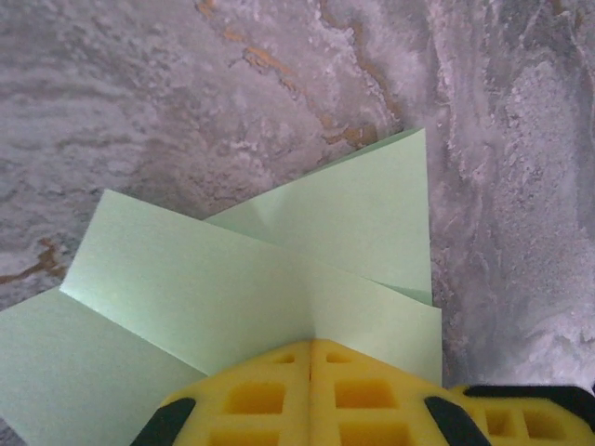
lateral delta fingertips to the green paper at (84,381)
It comes to 3.9cm to the left.
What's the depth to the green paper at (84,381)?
About 6.3cm.
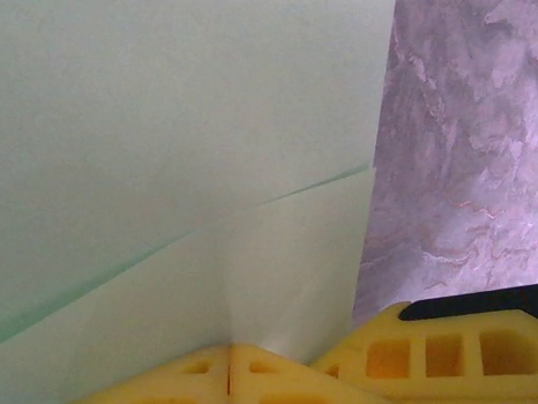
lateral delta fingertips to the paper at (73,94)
It comes to 2.0cm to the left.
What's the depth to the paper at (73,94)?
About 5.8cm.
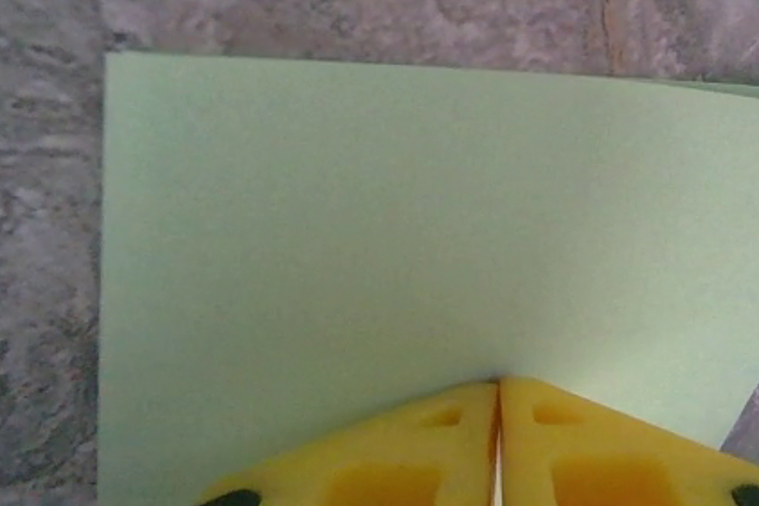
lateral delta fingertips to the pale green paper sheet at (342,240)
It comes to 1.4cm to the left.
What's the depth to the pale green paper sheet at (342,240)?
About 6.7cm.
